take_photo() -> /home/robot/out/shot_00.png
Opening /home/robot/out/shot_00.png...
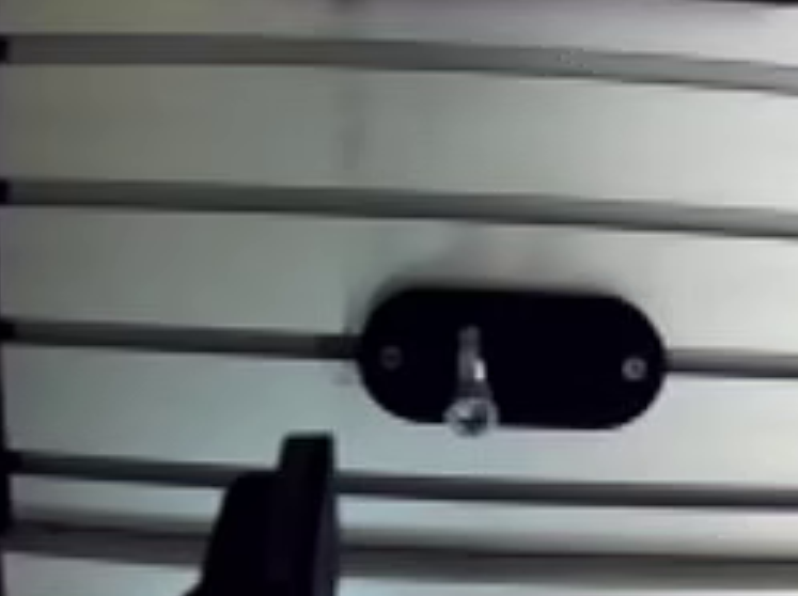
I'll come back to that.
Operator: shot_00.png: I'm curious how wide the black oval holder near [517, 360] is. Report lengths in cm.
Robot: 4.6 cm
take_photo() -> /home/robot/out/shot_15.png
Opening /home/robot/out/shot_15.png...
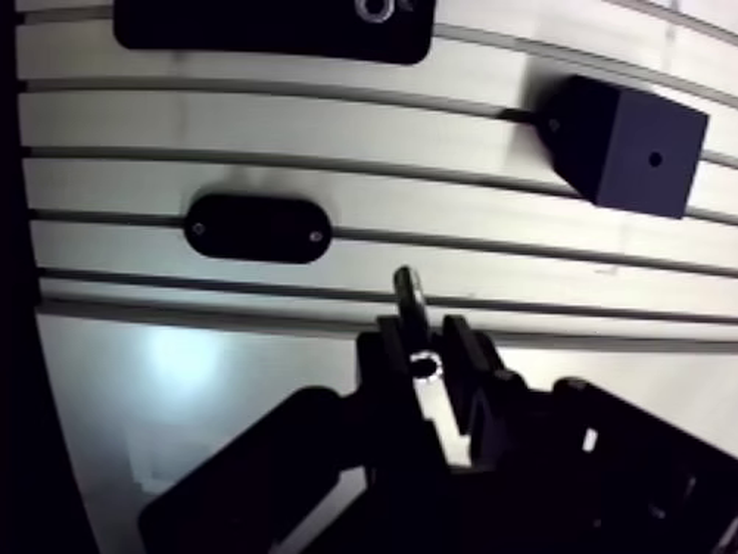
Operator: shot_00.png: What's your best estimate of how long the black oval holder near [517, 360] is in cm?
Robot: 10.6 cm
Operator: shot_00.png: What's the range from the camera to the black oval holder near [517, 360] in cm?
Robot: 40.7 cm
